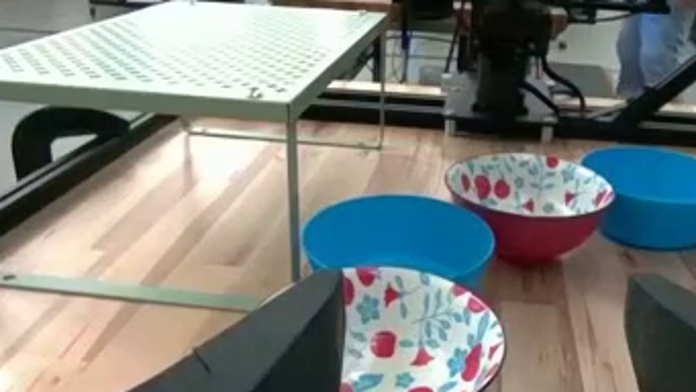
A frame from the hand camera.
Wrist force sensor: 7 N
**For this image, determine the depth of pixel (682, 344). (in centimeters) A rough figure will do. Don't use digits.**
Eight centimetres

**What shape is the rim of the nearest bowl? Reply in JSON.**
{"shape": "round"}

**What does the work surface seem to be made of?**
Wood

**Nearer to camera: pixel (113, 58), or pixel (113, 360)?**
Pixel (113, 360)

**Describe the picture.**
Patterned bowls and plain blue containers sit on a wooden surface beside a pale green perforated rack, with dark gripper fingers in the foreground.

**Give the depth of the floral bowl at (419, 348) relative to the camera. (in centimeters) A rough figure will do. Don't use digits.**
Thirty-five centimetres

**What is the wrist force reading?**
7 N

